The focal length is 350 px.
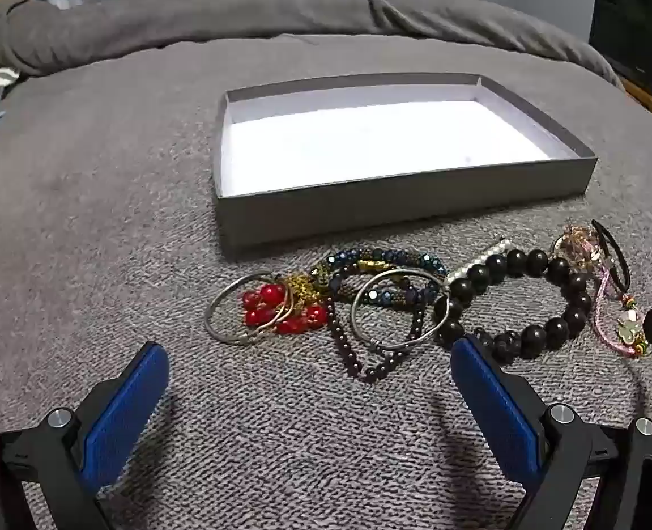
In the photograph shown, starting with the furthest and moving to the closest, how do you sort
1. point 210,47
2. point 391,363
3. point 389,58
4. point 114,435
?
1. point 210,47
2. point 389,58
3. point 391,363
4. point 114,435

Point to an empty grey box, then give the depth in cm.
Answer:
[401,204], 19.9 cm

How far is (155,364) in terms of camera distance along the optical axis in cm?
10.4

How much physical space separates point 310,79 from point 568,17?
1946 mm

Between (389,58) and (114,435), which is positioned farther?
(389,58)

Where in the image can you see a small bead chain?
[367,358]

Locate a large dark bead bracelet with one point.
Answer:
(537, 301)

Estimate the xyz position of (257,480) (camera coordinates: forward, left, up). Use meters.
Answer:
(0.104, 0.023, -0.076)

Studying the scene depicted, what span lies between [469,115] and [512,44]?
0.56 metres

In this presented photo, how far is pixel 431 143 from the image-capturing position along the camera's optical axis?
0.929 ft

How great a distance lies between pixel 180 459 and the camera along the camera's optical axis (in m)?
0.11

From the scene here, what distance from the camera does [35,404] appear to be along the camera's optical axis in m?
0.12

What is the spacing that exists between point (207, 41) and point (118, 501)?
76.7 cm

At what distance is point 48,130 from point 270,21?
490 millimetres

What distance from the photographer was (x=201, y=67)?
18.19 inches

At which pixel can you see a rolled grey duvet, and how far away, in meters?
(282, 11), 0.588 meters

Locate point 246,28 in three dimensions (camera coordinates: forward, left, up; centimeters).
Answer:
(59.2, 16.1, 49.0)

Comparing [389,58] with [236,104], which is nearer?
[236,104]

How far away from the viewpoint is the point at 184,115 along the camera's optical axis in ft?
1.09

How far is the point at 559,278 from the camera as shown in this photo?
171mm

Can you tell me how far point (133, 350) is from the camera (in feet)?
0.47
